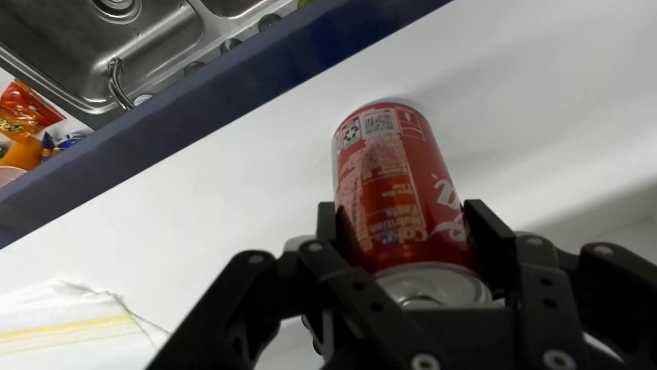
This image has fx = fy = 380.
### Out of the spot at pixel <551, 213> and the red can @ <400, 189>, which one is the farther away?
the spot at pixel <551, 213>

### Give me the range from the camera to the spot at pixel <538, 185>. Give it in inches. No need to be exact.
about 11 inches

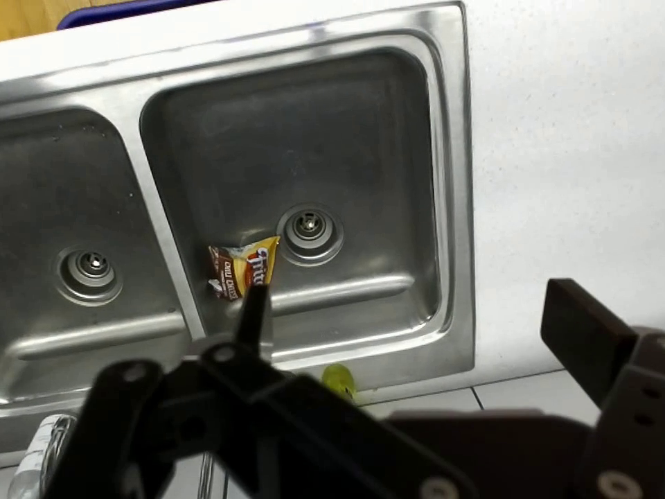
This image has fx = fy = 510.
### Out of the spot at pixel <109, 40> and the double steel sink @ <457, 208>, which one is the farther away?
the double steel sink @ <457, 208>

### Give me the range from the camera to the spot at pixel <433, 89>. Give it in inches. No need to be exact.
about 24 inches

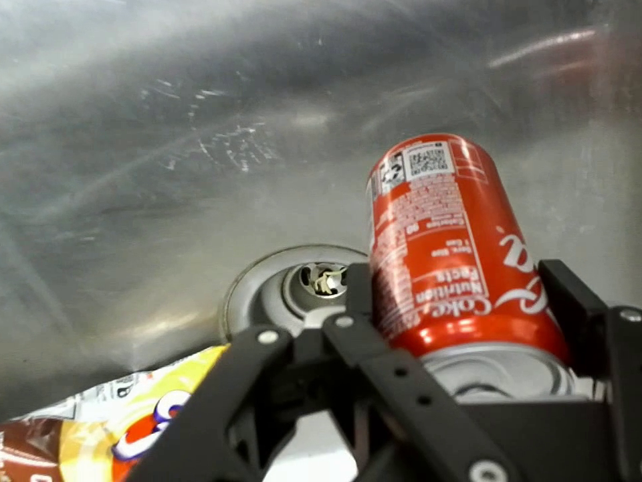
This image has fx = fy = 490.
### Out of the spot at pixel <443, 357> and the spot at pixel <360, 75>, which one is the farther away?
the spot at pixel <360, 75>

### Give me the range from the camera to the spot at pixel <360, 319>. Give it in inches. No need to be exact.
about 5 inches

